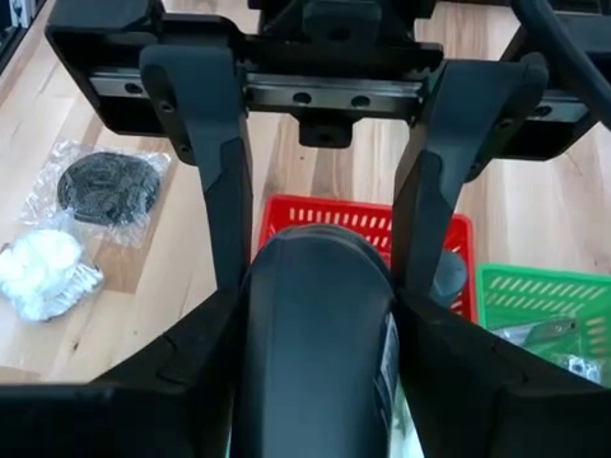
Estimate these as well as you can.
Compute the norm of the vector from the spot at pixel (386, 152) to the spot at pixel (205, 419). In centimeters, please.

Approx. 36.5 cm.

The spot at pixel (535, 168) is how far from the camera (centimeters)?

Approx. 40.0 cm.

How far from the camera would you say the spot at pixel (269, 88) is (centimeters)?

Approx. 14.1 cm.

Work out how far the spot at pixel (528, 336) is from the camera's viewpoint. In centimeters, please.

Approx. 32.1 cm.

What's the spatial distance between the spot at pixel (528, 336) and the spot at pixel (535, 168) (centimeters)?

Approx. 16.6 cm.

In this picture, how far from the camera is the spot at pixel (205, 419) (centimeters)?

Approx. 6.7 cm.

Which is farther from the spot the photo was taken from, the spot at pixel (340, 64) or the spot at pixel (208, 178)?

The spot at pixel (340, 64).

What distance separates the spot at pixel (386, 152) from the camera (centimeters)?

Approx. 40.4 cm.

